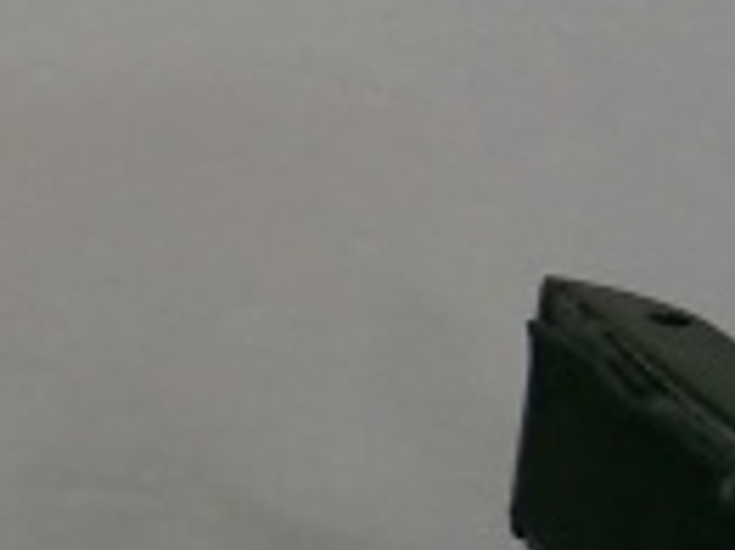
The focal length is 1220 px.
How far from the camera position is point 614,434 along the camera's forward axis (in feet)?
0.300

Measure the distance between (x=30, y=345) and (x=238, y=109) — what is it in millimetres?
45

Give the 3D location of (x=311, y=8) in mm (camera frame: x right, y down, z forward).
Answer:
(-8, -37, 176)

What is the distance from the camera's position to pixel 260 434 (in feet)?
0.453

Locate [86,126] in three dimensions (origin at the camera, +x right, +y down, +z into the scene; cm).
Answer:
(-3.7, -2.0, 15.7)

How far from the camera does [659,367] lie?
0.090m

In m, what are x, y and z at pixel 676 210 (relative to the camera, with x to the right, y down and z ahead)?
(0.037, -0.008, 0.167)

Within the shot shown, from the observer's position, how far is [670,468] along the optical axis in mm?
85

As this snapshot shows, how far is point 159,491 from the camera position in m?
0.132

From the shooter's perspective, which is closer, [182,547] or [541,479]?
[541,479]

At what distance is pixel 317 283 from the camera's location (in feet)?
0.493

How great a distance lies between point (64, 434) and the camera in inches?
5.23

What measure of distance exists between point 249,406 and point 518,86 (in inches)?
2.44

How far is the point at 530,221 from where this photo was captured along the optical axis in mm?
162

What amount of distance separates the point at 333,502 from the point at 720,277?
5.7 centimetres

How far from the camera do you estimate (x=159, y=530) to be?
0.129 meters

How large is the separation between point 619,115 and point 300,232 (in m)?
0.048

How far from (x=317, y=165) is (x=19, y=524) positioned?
61mm

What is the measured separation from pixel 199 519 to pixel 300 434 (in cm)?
1.5
